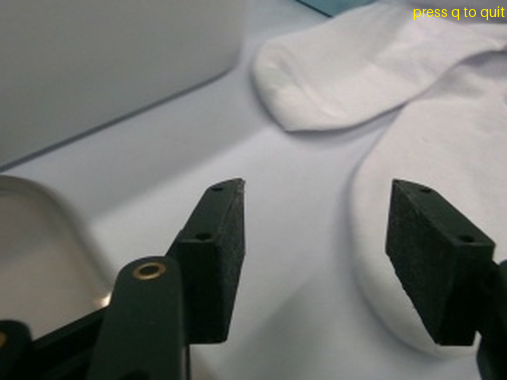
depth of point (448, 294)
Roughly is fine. Seen from the camera, point (448, 294) lies at a depth of 69 mm.
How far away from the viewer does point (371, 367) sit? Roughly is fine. The picture puts point (371, 367) at a depth of 123 mm.
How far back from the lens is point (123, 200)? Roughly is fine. The camera depth at point (123, 200) is 158 mm.
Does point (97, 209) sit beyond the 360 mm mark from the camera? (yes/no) no
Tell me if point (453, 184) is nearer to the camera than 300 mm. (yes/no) yes
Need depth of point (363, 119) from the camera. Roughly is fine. Point (363, 119) is at a depth of 193 mm.
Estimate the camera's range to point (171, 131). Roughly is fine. Point (171, 131) sits 182 mm from the camera.
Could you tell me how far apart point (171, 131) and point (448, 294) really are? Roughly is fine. Point (171, 131) and point (448, 294) are 145 mm apart.
